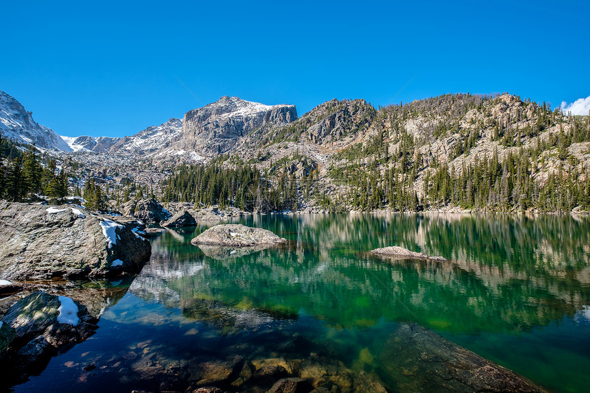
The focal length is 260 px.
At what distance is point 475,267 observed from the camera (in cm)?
2111

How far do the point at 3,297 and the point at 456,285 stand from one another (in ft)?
84.6

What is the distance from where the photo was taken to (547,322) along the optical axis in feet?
37.0

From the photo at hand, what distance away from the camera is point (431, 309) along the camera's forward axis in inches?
517

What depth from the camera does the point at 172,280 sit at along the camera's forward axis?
1867cm

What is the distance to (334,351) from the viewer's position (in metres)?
9.21

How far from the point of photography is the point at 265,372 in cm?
779

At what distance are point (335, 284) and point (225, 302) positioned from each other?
7.46 m

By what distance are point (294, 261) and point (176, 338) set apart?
16.0 m

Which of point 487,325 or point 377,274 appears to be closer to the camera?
point 487,325

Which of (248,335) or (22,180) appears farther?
(22,180)

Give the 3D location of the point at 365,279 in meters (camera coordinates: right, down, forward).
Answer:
(5.14, 6.07, 18.73)

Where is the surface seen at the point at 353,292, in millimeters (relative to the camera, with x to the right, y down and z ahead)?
(3657, 5988, 15984)

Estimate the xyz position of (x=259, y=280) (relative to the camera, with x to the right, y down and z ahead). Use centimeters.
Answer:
(-265, 627, 1920)

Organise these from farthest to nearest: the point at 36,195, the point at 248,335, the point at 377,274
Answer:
the point at 36,195
the point at 377,274
the point at 248,335

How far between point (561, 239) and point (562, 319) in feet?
103

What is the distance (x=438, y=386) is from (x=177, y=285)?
15745 mm

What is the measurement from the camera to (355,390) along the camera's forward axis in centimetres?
705

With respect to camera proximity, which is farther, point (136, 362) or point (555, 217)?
point (555, 217)

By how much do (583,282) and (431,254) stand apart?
10758 mm

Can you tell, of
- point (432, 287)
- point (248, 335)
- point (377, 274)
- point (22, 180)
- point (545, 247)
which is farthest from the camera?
point (22, 180)

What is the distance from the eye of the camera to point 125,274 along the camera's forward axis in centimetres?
1961

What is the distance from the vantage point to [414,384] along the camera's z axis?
288 inches
